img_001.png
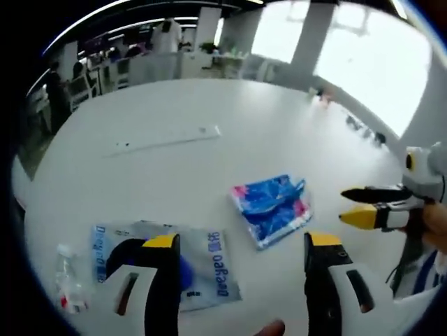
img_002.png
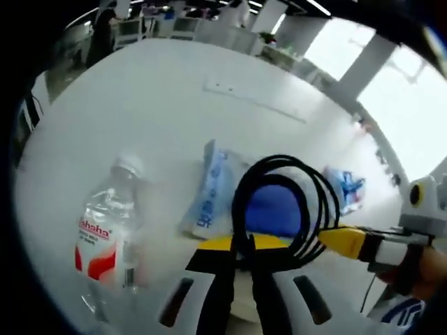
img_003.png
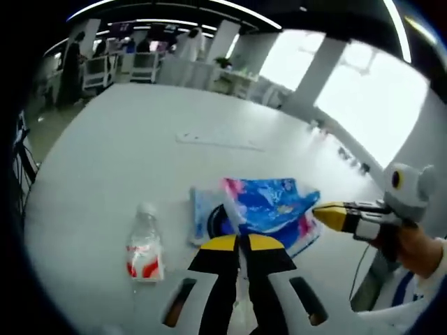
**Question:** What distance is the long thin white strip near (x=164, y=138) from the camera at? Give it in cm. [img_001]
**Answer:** 31.9 cm.

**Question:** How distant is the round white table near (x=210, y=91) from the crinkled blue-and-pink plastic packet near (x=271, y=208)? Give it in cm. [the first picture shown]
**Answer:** 57.3 cm.

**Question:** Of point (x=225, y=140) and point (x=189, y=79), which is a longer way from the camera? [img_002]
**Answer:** Point (x=189, y=79).

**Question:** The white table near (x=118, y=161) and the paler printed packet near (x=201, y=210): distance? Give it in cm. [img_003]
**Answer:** 22.8 cm.

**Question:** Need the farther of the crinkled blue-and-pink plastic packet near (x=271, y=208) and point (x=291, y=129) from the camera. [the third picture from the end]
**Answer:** Point (x=291, y=129).

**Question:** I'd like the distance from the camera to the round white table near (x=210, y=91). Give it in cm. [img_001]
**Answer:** 57.9 cm.

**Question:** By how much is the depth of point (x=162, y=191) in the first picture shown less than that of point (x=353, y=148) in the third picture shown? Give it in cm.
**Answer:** 165.1 cm.

